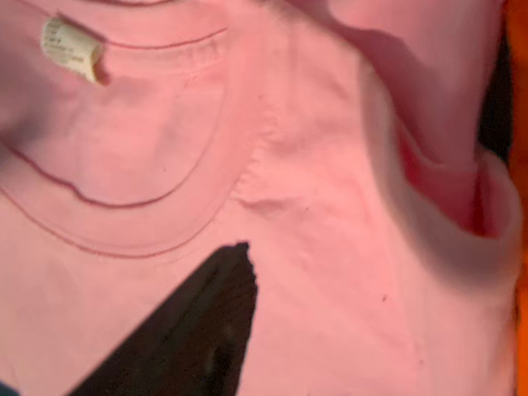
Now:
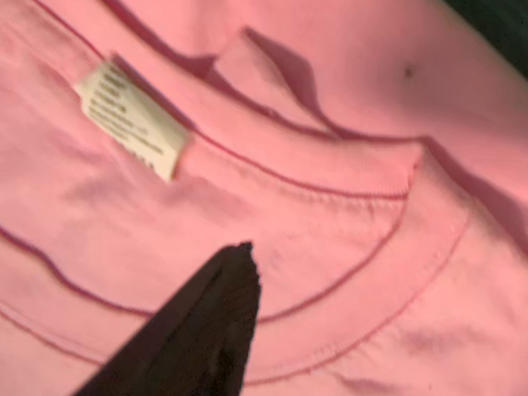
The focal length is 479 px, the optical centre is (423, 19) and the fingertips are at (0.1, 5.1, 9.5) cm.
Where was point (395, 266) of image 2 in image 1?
[241, 83]
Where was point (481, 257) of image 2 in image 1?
[286, 40]
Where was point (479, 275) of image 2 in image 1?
[294, 58]
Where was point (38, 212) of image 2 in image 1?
[57, 150]
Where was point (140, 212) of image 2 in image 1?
[95, 118]
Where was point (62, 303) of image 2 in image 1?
[84, 215]
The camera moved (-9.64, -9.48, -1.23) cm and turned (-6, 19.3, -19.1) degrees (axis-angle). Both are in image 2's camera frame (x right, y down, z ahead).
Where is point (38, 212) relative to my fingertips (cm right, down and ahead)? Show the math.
Same point in image 1: (57, 150)
Lens distortion: small
Corrected for the turn = (57, 150) rotated by (6, -19.3, 19.1) degrees = (-325, -71)
Disparity in x = -325 - 38 = -363 px
Pixels from centre = -325 - 423 = -748 px
Depth = (focal length * move right - pixels from centre * move ahead) / disparity = (479 * (-9.64) - (-748) * (-1.23)) / (-363) = (-4617.56 - 920.04) / (-363) = -5537.6 / (-363) = 15.3 cm
Right of the camera ~ -12.3 cm
Down from the camera ~ 5.8 cm
From the fingertips = (right, down, depth) - fingertips = (-12.3, 5.8, 15.3) - (0.1, 5.1, 9.5) = (-12.4, 0.7, 5.8) cm
Would the fingertips close on that exact spot? no
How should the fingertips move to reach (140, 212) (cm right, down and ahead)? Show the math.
Same point in image 1: (95, 118)
Lens distortion: small
Corrected for the turn = (95, 118) rotated by (6, -19.3, 19.1) degrees = (-237, -94)
Disparity in x = -237 - 140 = -377 px
Pixels from centre = -237 - 423 = -660 px
Depth = (focal length * move right - pixels from centre * move ahead) / disparity = (479 * (-9.64) - (-660) * (-1.23)) / (-377) = (-4617.56 - 811.8) / (-377) = -5429.36 / (-377) = 14.4 cm
Right of the camera ~ -8.5 cm
Down from the camera ~ 5.4 cm
From the fingertips = (right, down, depth) - fingertips = (-8.5, 5.4, 14.4) - (0.1, 5.1, 9.5) = (-8.6, 0.3, 4.9) cm
Would the fingertips close on that exact spot? no
